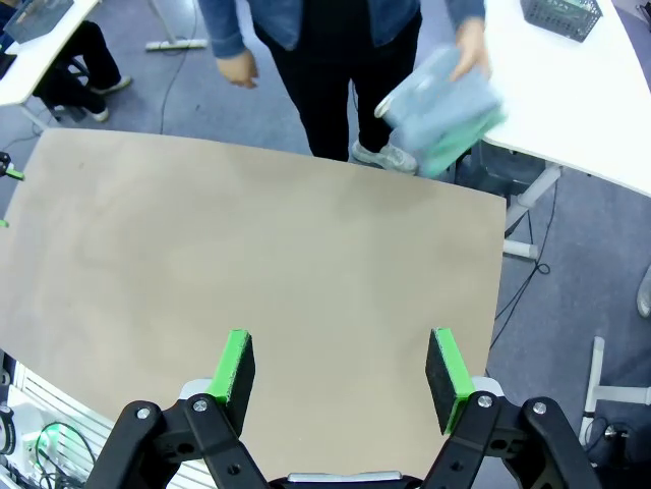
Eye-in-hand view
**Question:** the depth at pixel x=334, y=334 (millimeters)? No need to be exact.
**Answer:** 596 mm

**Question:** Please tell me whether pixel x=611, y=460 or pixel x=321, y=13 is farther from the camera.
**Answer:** pixel x=611, y=460

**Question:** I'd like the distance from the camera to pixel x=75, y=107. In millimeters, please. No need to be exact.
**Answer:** 1748 mm

